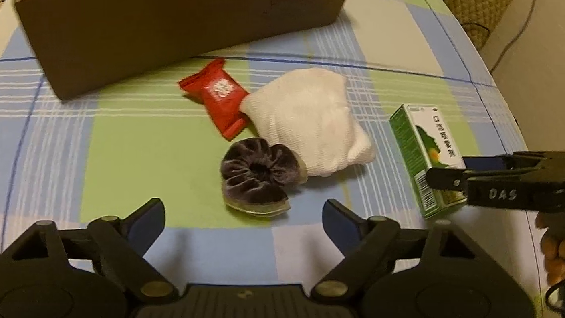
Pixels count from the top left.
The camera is 22.3 centimeters above the tabletop.
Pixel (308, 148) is 3.7 centimeters above the tabletop.
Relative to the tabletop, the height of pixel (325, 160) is 3.6 centimeters.
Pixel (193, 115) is 0.0 centimeters above the tabletop.
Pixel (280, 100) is 5.1 centimeters above the tabletop.
